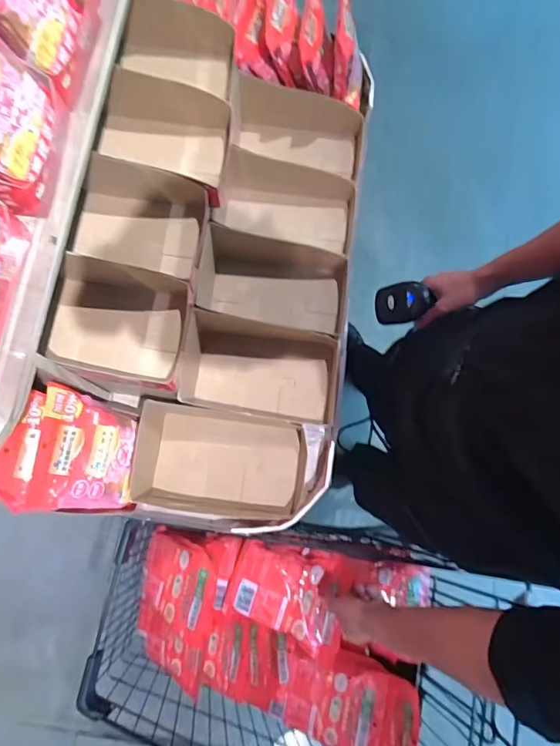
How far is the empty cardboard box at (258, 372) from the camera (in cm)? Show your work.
Edges: (181, 353), (339, 382)
Real size ≈ 27.4 cm
Apparent size = √((339 − 181)² + (382 − 353)²) = 161 px
Focal length ≈ 450 px
Depth = focal length × real size ÷ apparent size = 450 × 27.4 ÷ 161 = 76.6 cm
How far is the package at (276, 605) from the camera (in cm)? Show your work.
Edges: (232, 574), (340, 636)
Real size ≈ 22.5 cm
Apparent size = √((340 − 232)² + (636 − 574)²) = 125 px
Depth = focal length × real size ÷ apparent size = 450 × 22.5 ÷ 125 = 81.0 cm
